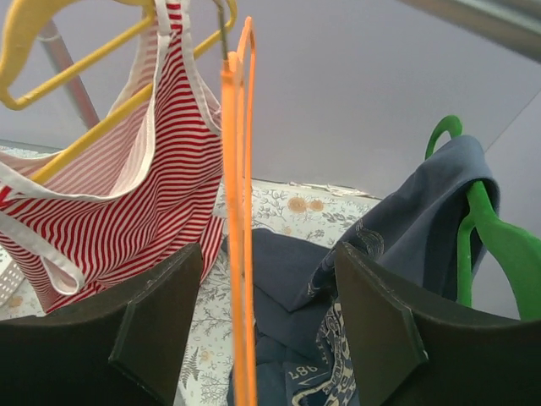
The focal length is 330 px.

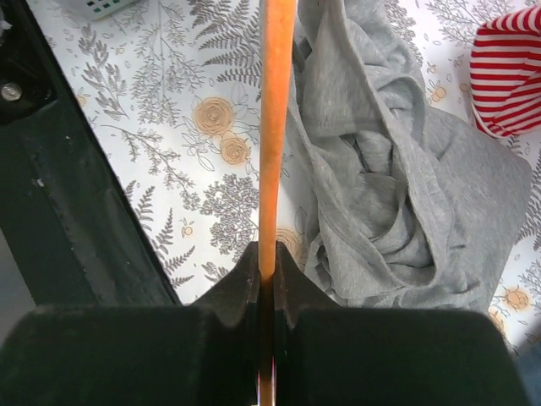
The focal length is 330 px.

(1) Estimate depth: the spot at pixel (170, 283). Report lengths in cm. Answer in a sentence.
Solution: The depth is 31.9 centimeters.
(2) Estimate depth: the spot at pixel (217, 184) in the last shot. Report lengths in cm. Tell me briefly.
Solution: 32.6 centimeters from the camera.
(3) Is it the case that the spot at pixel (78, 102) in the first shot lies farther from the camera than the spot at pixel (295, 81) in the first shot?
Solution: no
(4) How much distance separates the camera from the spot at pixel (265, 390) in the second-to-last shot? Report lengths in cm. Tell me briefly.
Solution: Somewhere near 46.6 centimeters.
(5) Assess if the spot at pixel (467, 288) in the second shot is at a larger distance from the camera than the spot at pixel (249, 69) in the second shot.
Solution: no
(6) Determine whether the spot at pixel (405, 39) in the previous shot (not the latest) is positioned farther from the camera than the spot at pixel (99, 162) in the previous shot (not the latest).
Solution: yes
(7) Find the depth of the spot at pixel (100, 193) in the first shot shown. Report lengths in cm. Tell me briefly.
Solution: Close to 34.2 centimeters.
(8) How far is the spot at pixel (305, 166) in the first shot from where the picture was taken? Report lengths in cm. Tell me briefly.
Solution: About 70.9 centimeters.
